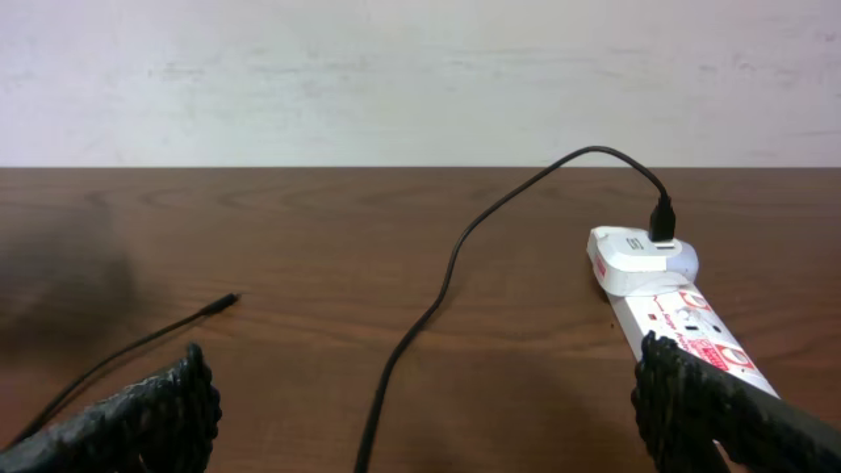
To get my fingers lined up with the small white power strip, which way and how far do I move sideways? Answer in centimeters. Tell me briefly.

From here, 16.7 cm right.

What is the projected distance from the fingertips to the small white power strip along the approach direction? Answer in centimeters. Tell me briefly.

About 20.0 cm along the axis.

